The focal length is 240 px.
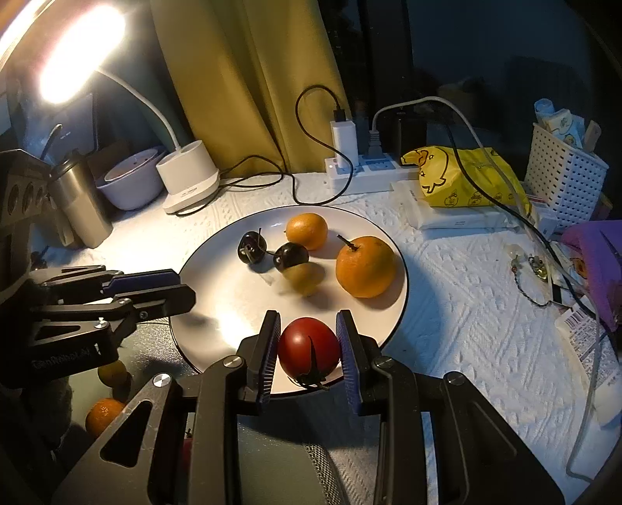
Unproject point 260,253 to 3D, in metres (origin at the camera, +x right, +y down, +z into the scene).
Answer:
(-0.040, -0.001, 0.202)

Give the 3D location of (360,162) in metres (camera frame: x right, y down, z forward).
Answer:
(0.069, -0.121, 0.293)

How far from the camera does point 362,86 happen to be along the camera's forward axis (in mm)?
291

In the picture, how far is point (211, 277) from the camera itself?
0.653 ft

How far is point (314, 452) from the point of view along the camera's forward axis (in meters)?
0.100

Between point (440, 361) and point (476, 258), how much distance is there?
0.109m

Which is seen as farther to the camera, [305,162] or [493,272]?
[305,162]

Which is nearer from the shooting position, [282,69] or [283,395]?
[283,395]

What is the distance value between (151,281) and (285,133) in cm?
27.2

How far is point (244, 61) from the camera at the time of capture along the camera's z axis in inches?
9.12

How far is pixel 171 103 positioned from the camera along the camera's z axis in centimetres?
29.3

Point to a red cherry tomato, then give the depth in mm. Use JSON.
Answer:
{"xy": [309, 346], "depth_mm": 96}

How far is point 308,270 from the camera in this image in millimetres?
183

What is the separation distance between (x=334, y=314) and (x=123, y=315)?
0.133 meters

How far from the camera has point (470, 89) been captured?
0.997 ft

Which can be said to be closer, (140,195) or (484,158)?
(484,158)

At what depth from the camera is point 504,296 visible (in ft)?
0.483

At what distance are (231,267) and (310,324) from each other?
0.129 m
